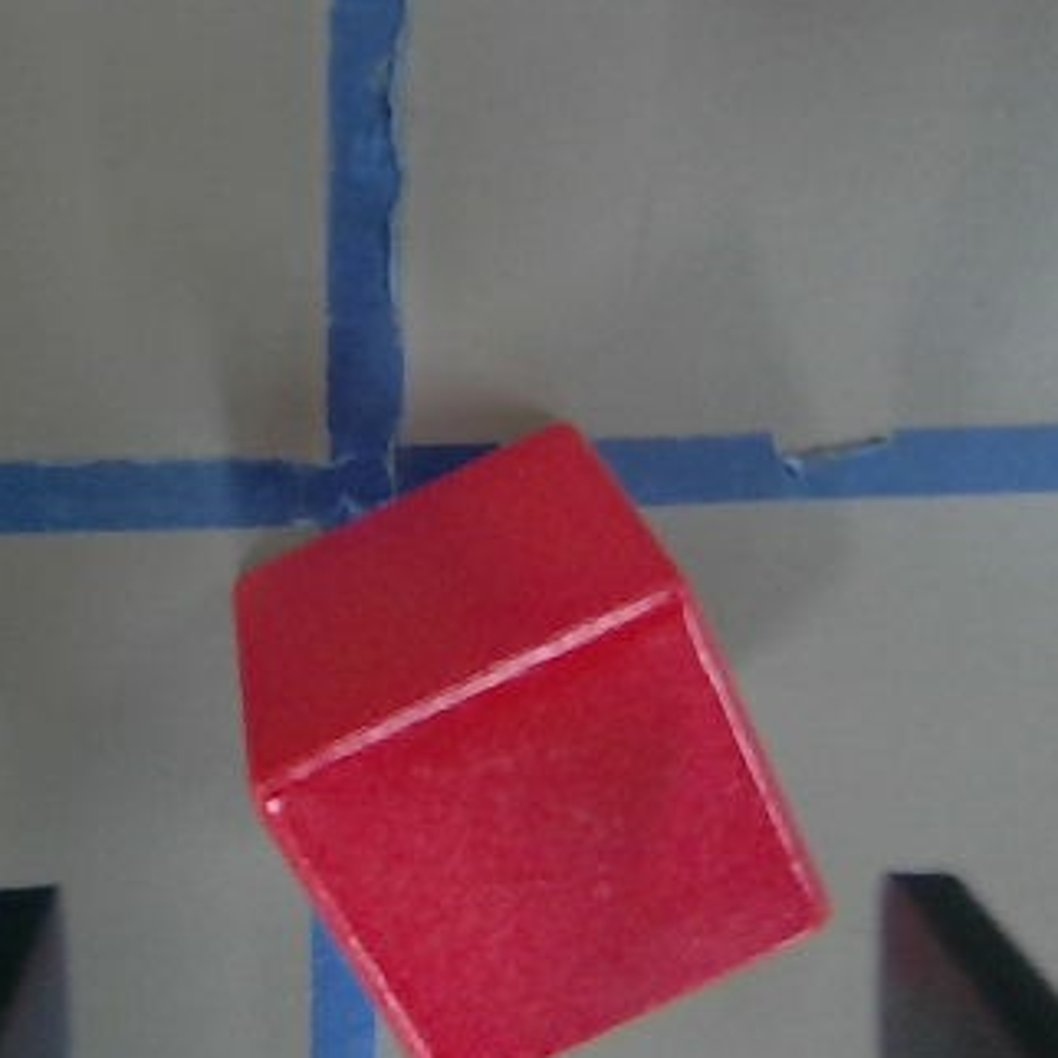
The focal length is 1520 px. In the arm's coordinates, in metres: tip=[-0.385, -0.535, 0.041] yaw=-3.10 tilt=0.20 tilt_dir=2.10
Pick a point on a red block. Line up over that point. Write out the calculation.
Red block: at (520, 800)
Where the gripper would land: (459, 922)
Gap right in the picture ~ 0.007 m
Gap up in the picture ~ 0.014 m
Picture right, in the arm's axes = (cos(yaw), sin(yaw)) = (cos(-3.10), sin(-3.10)) = (-0.999, -0.042)
Picture up, in the arm's axes = (-sin(yaw), cos(yaw)) = (0.042, -0.999)
Move = gap right * picture right + gap up * picture up = 0.007 * (-0.999, -0.042) + 0.014 * (0.042, -0.999) = (-0.006, -0.014) m
New position = tip + move = (-0.385, -0.535) + (-0.006, -0.014) = (-0.391, -0.549) m
Distance to move = sqrt((-0.006)**2 + (-0.014)**2) = 0.015 m
Lined up already (within 0.02 m)? 0.015 < 0.02, so yes
